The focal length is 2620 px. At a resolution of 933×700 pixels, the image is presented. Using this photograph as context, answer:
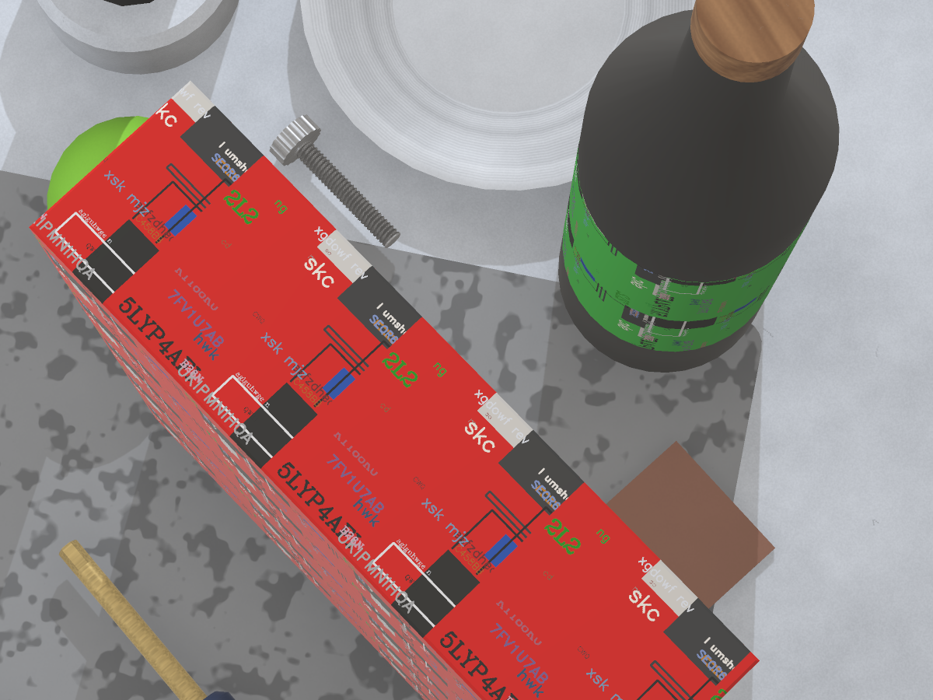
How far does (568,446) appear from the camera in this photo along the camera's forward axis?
945mm

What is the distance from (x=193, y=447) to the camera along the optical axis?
34.29 inches

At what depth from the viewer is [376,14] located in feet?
3.18

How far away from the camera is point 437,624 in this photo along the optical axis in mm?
642

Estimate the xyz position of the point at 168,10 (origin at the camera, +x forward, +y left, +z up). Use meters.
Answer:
(0.940, 0.107, 0.122)

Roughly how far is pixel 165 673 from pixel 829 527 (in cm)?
24.2

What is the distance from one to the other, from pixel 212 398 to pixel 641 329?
0.26 metres

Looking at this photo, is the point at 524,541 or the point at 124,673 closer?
the point at 524,541

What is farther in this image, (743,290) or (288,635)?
(288,635)

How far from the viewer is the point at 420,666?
2.510ft

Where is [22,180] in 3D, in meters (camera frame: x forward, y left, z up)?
(0.963, 0.163, 0.062)

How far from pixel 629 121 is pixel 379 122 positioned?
8.59 inches

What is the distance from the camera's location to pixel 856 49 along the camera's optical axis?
3.199 ft

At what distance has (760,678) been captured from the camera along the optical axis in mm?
930

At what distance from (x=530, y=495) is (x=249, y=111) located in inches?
14.06

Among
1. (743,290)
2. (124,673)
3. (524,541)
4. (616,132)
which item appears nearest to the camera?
(524,541)

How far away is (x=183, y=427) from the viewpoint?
0.82 m
